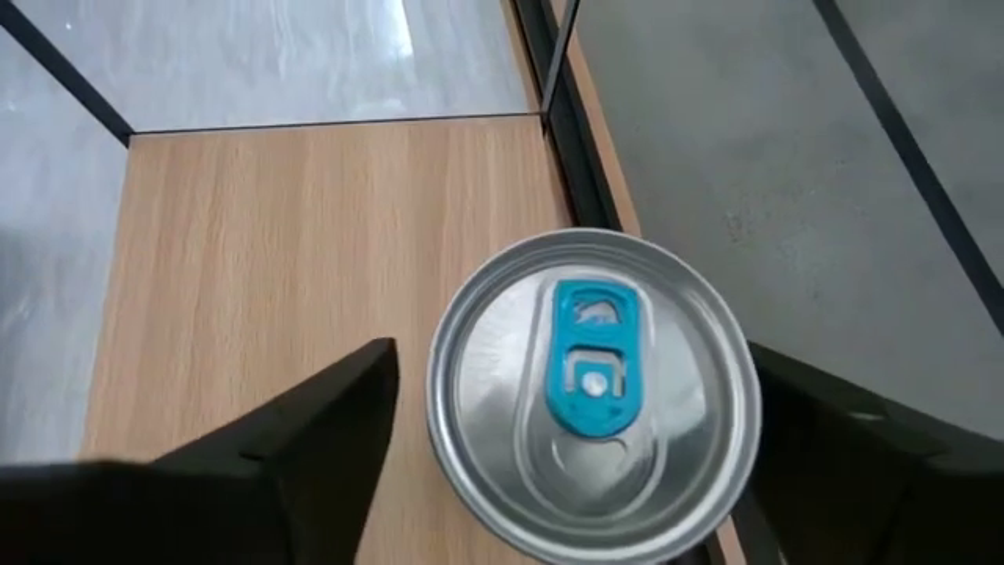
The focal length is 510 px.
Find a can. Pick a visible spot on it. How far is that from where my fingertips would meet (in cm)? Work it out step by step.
Where the fingertips would meet: at (547, 367), depth ≈ 10.9 cm
Can: at (593, 386), depth ≈ 7.6 cm
Ahead = object depth − fingertip depth = 7.6 − 10.9 = -3.3 cm
Right of the fingertips ≈ 0.4 cm
Down from the fingertips ≈ -0.3 cm
Total distance = √(ahead² + right² + down²) = √((-3.3)² + 0.4² + (-0.3)²) = 3.3 cm
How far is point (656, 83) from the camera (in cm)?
109.1
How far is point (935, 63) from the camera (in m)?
1.211
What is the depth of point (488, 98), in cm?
31.9
